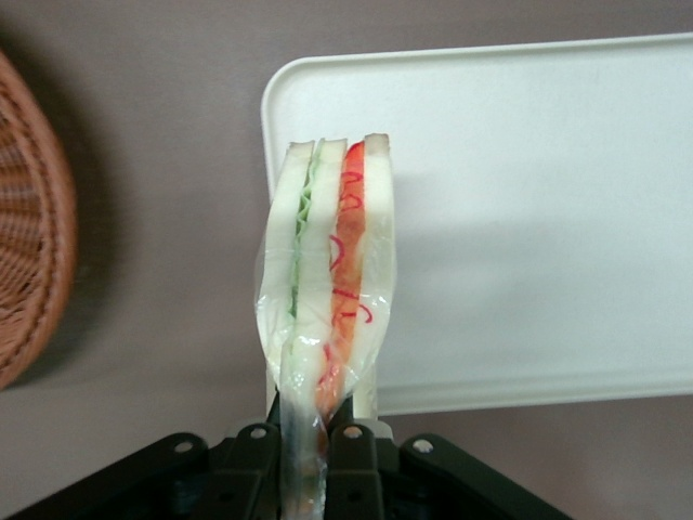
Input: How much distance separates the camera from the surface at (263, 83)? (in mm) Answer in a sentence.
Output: It's about 286 mm away.
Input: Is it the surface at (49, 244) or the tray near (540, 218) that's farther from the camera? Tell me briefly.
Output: Probably the tray near (540, 218).
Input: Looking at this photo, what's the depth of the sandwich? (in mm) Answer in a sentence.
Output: The camera is 150 mm from the sandwich.
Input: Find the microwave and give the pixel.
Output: I don't see any microwave in this image.
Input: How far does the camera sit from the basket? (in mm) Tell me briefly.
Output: About 290 mm.
